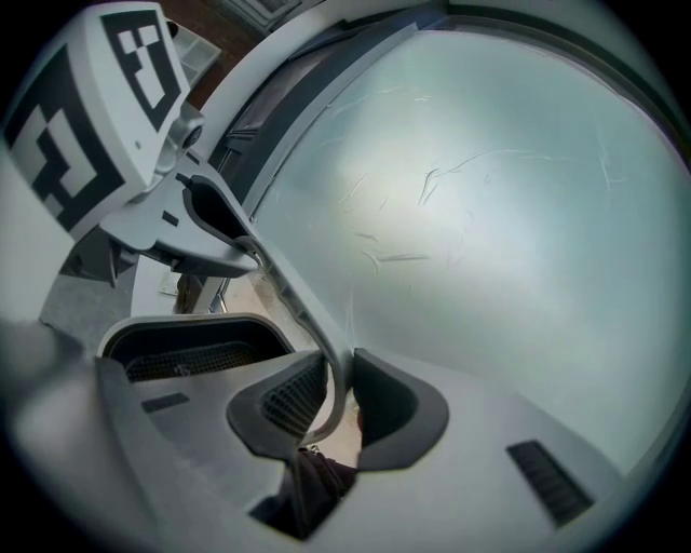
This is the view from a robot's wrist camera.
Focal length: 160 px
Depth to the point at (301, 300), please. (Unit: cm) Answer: 10.5 cm.
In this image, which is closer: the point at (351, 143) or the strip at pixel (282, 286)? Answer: The strip at pixel (282, 286).
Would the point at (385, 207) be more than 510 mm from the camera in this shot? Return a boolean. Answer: False
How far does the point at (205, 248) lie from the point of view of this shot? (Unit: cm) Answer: 8.6 cm.
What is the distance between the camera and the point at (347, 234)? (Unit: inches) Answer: 12.6 in.
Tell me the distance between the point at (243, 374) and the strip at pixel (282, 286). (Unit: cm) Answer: 6.0 cm.
